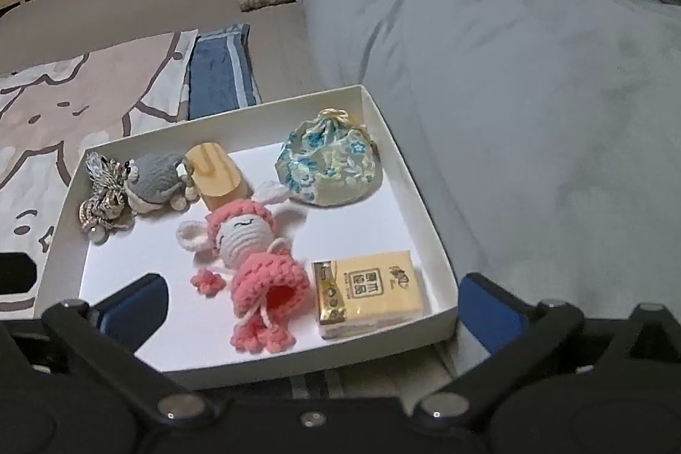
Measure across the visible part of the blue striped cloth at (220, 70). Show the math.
Actual span ≈ 9.3 cm
Edge pixels: (187, 76), (252, 66)
Apparent span = √((252 - 187)² + (76 - 66)²) = 66 px
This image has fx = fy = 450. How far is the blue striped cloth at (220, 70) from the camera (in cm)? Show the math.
Distance = focal length × actual span / apparent span = 450 × 9.3 / 66 = 63.4 cm
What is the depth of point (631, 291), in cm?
18.0
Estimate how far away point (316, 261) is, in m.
0.33
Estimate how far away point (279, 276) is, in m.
0.30
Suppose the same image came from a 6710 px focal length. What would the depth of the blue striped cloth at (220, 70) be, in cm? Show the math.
Distance = focal length × actual span / apparent span = 6710 × 9.3 / 66 = 945.5 cm
